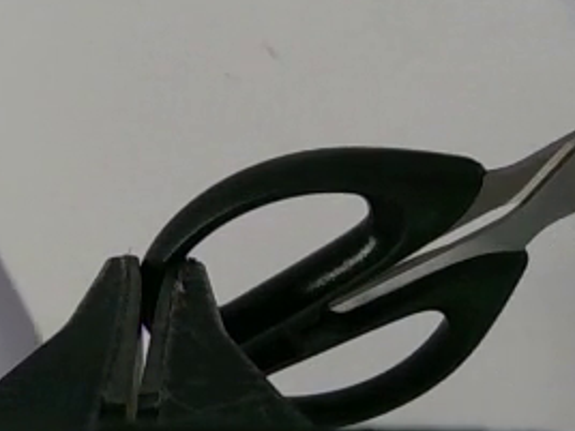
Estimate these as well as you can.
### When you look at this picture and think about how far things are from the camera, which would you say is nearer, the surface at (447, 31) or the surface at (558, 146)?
The surface at (558, 146)

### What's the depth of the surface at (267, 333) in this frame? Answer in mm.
Approximately 157 millimetres

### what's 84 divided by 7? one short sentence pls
84 divided by 7 is 12.

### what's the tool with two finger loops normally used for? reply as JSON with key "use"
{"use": "cutting things like paper or tape"}

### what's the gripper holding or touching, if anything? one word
scissors

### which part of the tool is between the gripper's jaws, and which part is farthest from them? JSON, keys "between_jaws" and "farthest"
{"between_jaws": "handle", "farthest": "blades"}

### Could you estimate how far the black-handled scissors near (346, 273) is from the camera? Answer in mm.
Approximately 151 millimetres

